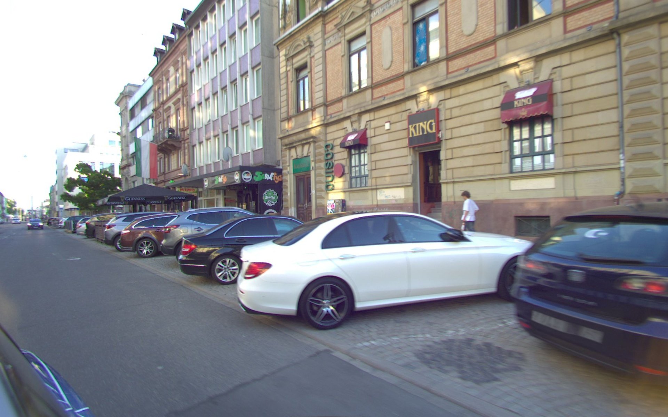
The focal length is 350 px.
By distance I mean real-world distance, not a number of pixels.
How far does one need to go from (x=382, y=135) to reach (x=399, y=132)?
85 centimetres

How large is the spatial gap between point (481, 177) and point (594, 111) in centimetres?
309

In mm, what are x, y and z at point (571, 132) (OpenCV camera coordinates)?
(6130, -1839, 8752)

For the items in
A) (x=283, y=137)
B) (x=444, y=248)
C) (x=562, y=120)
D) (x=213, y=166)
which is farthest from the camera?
(x=213, y=166)

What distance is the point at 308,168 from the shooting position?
16.7 meters

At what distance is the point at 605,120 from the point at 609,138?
0.43m

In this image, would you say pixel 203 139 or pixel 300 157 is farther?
pixel 203 139

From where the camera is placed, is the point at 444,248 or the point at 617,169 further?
the point at 617,169

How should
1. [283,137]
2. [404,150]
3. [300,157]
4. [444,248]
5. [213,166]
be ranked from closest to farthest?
[444,248]
[404,150]
[300,157]
[283,137]
[213,166]

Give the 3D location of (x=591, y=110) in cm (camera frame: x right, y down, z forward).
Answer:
(641, -229, 846)

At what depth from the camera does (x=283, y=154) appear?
1824 cm

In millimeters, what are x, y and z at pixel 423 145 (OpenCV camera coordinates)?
(3322, -2135, 12202)

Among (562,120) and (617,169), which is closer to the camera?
(617,169)

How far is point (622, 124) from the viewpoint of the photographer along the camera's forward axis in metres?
7.96

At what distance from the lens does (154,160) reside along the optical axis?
31.9 metres

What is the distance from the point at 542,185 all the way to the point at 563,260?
24.3 ft

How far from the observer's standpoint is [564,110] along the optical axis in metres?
8.85

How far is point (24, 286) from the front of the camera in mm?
7713

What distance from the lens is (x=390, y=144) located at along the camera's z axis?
1313 cm

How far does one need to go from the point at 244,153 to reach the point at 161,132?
18933mm

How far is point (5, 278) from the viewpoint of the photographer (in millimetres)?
8850

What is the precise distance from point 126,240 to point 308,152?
849 centimetres

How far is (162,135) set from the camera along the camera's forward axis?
101 ft
